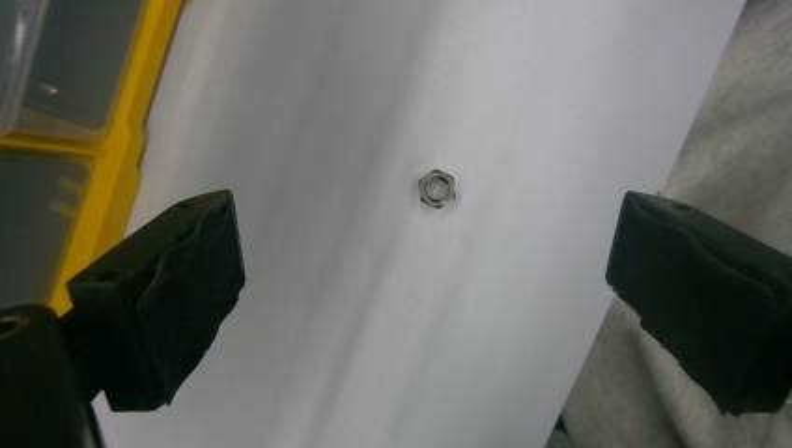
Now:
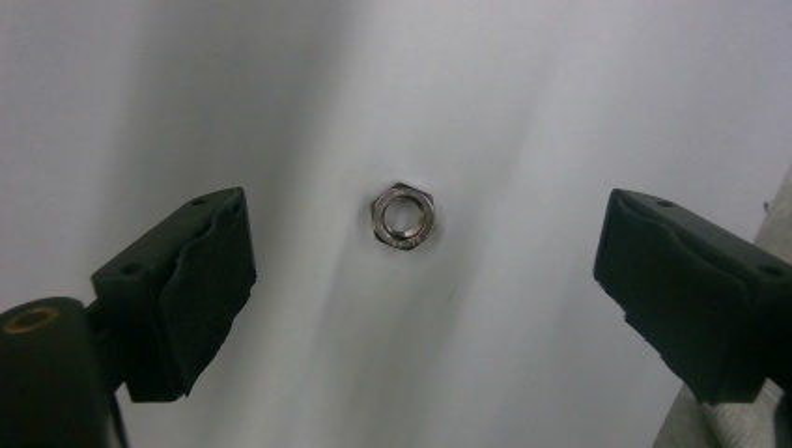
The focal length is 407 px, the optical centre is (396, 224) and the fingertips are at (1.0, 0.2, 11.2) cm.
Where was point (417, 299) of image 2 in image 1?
[443, 240]
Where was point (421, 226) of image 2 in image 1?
[447, 194]
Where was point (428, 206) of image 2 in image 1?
[451, 182]
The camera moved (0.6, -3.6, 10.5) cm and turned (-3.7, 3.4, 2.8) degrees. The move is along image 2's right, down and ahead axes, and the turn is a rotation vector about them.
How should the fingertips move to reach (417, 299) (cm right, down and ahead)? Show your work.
Match in image 1: (443, 240)
Lens distortion: small
With the camera's turn undone = (443, 240) rotated by (3.7, -3.4, -2.8) degrees = (419, 212)
Parallax in y = 212 - 299 = -87 px
Pixels from centre = 212 - 224 = -12 px
Depth = (focal length × move down - pixels from centre × move ahead) / parallax = (407 × (-3.6) - (-12) × 10.5) / (-87) = (-1465.2 - (-126)) / (-87) = -1339.2 / (-87) = 15.4 cm
Right of the camera = (x - centre x) × depth / focal length = (417 - 396) × 15.4 / 407 = 0.8 cm
Down from the camera = (y - centre y) × depth / focal length = (299 - 224) × 15.4 / 407 = 2.8 cm
Offset = (right, down, depth) - fingertips = (0.8, 2.8, 15.4) - (1.0, 0.2, 11.2) = (-0.2, 2.6, 4.2) cm
Is that point where the fingertips would close? no
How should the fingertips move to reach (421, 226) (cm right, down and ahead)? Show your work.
Match in image 1: (447, 194)
Lens distortion: small
With the camera's turn undone = (447, 194) rotated by (3.7, -3.4, -2.8) degrees = (421, 166)
Parallax in y = 166 - 226 = -60 px
Pixels from centre = 166 - 224 = -58 px
Depth = (focal length × move down - pixels from centre × move ahead) / parallax = (407 × (-3.6) - (-58) × 10.5) / (-60) = (-1465.2 - (-609)) / (-60) = -856.2 / (-60) = 14.3 cm
Right of the camera = (x - centre x) × depth / focal length = (421 - 396) × 14.3 / 407 = 0.9 cm
Down from the camera = (y - centre y) × depth / focal length = (226 - 224) × 14.3 / 407 = 0.1 cm
Offset = (right, down, depth) - fingertips = (0.9, 0.1, 14.3) - (1.0, 0.2, 11.2) = (-0.1, -0.1, 3.1) cm
Is that point where the fingertips would close? no
